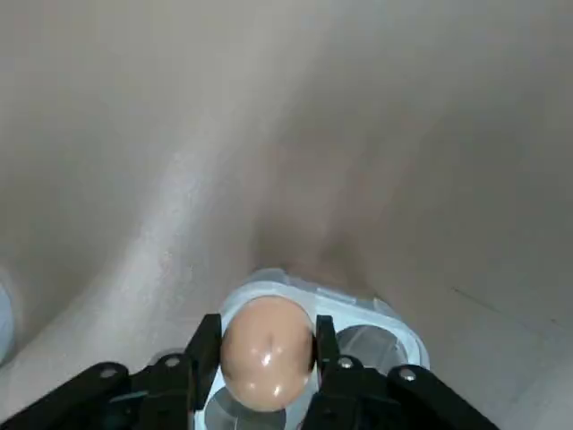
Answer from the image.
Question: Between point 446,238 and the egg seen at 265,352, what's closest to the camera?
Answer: The egg seen at 265,352.

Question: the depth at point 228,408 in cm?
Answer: 18.7 centimetres.

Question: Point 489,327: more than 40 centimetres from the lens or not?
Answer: No.

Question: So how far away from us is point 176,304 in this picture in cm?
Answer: 19.9 centimetres.

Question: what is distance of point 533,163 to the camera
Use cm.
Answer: 18.4 centimetres.

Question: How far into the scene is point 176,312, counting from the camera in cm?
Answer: 20.0 centimetres.

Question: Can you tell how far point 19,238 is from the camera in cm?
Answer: 19.7 centimetres.

